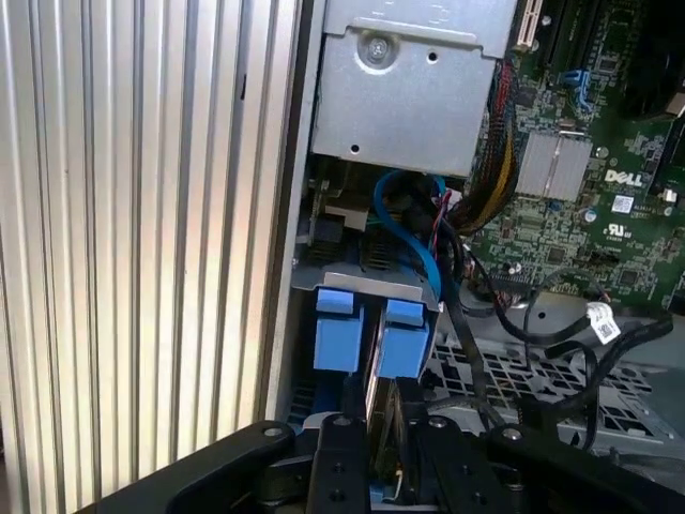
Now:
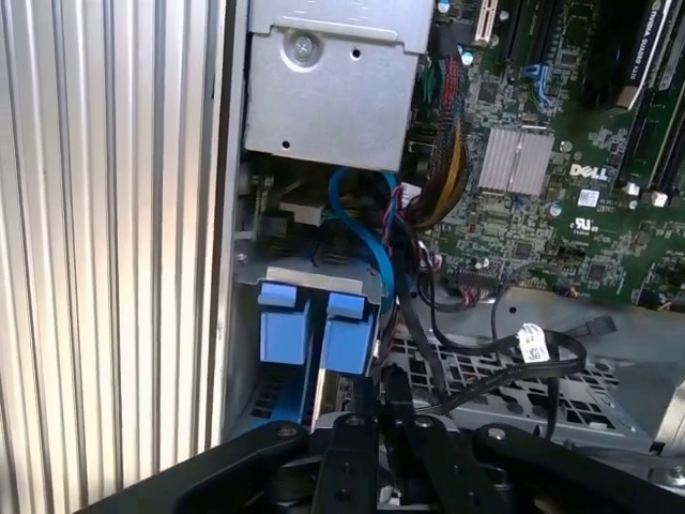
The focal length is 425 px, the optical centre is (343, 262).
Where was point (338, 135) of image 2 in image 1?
[410, 139]
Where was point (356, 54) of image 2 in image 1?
[433, 57]
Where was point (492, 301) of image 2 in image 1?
[524, 306]
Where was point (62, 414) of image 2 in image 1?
[78, 419]
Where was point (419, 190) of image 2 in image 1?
[459, 194]
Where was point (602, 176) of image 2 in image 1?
[636, 182]
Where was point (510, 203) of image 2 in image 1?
[544, 209]
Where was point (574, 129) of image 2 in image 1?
[611, 135]
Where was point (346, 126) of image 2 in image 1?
[418, 131]
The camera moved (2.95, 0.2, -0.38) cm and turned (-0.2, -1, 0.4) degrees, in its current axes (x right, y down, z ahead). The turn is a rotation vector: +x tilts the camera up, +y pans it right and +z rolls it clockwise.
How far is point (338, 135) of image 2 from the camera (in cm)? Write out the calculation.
Match in image 1: (410, 139)
Lens distortion: small
With the camera's turn undone = (410, 139) rotated by (0.2, 1, -0.4) degrees = (417, 137)
Shift in x = 417 − 338 = 79 px
Pixels from centre = 417 − 343 = 74 px
Depth = (focal length × move right − pixels from centre × move ahead) ÷ shift = (425 × 2.95 − 74 × (-0.38)) ÷ 79 = (1253.75 − (-28.12)) ÷ 79 = 1281.87 ÷ 79 = 16.2 cm
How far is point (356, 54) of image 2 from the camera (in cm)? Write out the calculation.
Match in image 1: (433, 57)
Lens distortion: small
With the camera's turn undone = (433, 57) rotated by (0.2, 1, -0.4) degrees = (439, 54)
Shift in x = 439 − 356 = 83 px
Pixels from centre = 439 − 343 = 96 px
Depth = (focal length × move right − pixels from centre × move ahead) ÷ shift = (425 × 2.95 − 96 × (-0.38)) ÷ 83 = (1253.75 − (-36.48)) ÷ 83 = 1290.23 ÷ 83 = 15.5 cm
